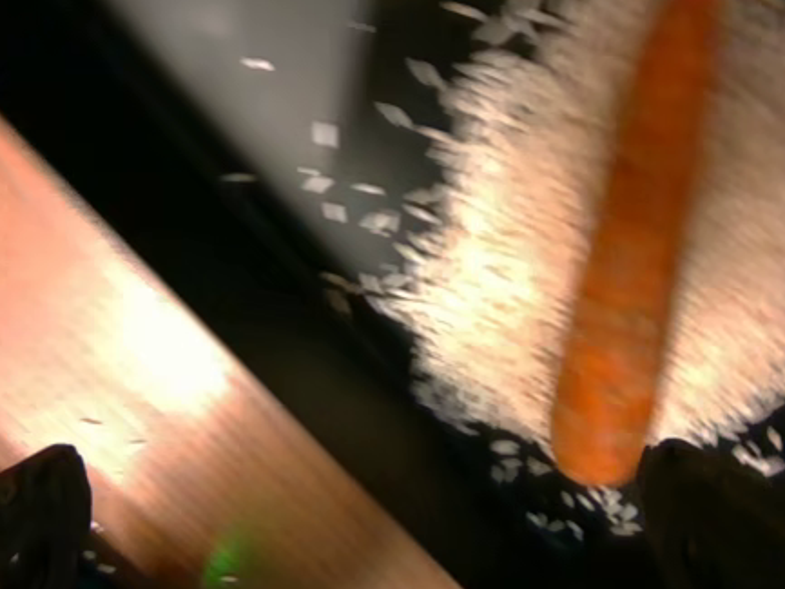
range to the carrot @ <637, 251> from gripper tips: 3.3 in
